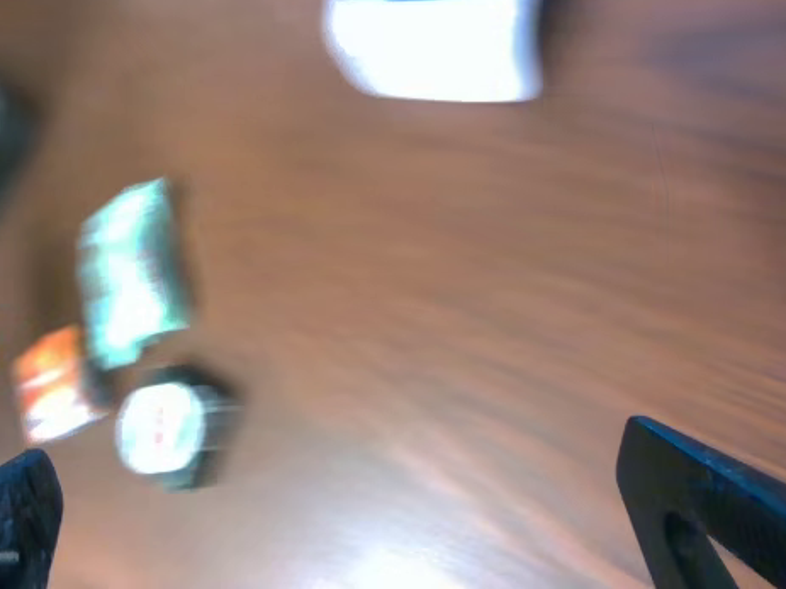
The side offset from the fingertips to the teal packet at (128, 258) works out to fourteen centimetres to the left.
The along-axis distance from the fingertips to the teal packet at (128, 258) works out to thirty centimetres.
